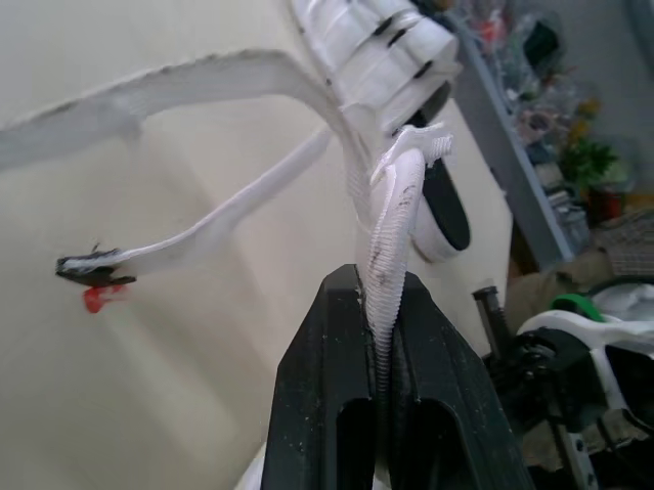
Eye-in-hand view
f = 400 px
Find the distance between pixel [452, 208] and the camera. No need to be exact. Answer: 349 mm
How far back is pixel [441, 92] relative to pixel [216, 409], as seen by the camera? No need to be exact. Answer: 188 mm
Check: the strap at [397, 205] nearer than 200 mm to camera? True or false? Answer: true
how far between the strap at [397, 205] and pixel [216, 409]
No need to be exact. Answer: 109 mm
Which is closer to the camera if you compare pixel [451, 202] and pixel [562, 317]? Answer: pixel [562, 317]
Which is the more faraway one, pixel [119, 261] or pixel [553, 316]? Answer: pixel [553, 316]
